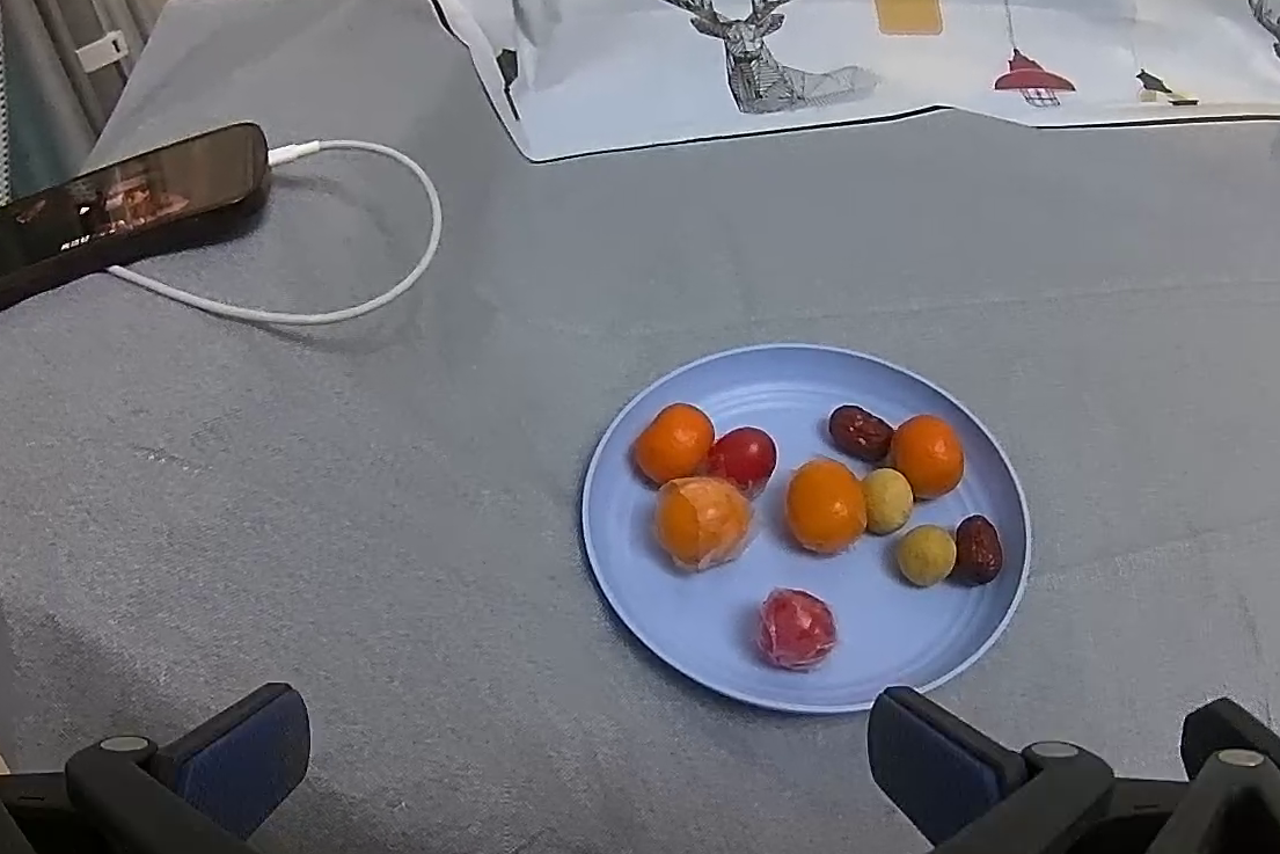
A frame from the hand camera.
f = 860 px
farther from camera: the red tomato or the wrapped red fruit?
The red tomato
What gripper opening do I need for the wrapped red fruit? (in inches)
Roughly 1.3 inches
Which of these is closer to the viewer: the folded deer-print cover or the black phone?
The black phone
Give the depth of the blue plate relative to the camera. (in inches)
Roughly 12.7 inches
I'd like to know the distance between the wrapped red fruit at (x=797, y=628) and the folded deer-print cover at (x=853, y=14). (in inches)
Roughly 22.7 inches
